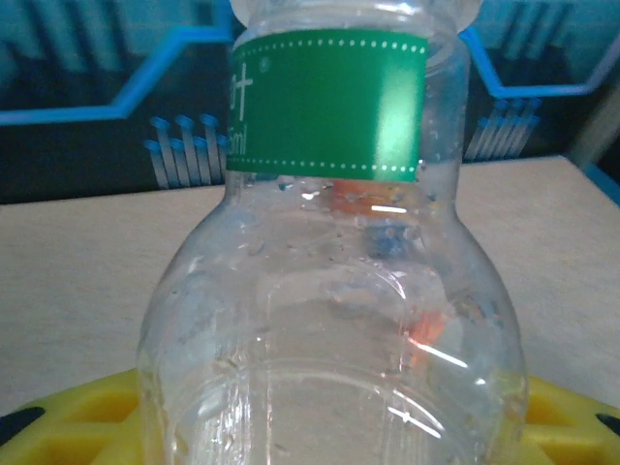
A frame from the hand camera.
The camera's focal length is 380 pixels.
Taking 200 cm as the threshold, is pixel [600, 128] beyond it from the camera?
no
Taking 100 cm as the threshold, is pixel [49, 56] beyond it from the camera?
no
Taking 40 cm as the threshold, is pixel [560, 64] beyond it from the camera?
yes
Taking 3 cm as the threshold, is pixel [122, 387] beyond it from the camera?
yes
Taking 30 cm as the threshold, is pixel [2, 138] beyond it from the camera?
yes
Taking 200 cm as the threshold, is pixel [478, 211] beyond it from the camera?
no
